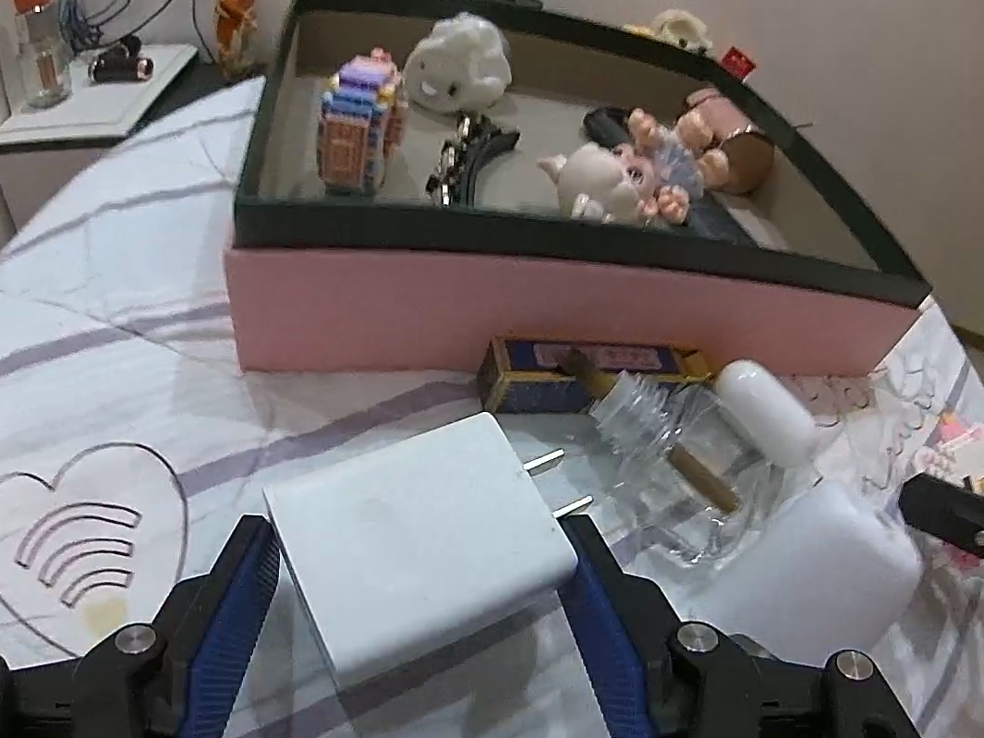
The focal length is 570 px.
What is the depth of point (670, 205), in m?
0.199
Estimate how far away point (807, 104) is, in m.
1.018
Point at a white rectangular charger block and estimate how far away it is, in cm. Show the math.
Pixel: (421, 540)
Opposite edges: (297, 591), (537, 489)
Span in pixels = sqrt((537 - 297)^2 + (591 - 489)^2) = 261 px
Physical span: about 4.8 cm
Distance from the camera = focal length * physical span / span in pixels = 570 * 4.8 / 261 = 10.5 cm
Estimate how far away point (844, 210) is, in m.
0.221
